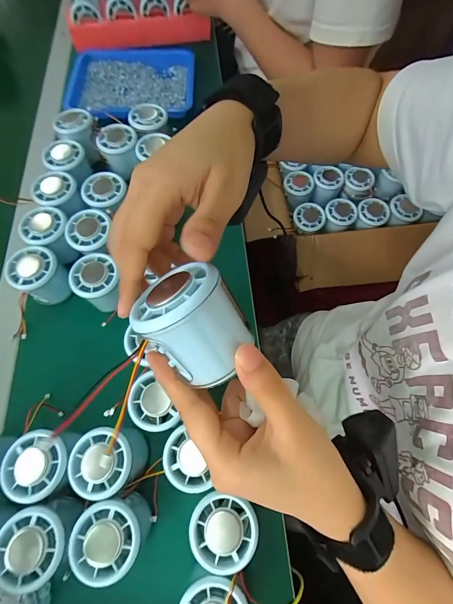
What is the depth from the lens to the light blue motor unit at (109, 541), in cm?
26.6
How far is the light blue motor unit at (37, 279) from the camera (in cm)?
36.4
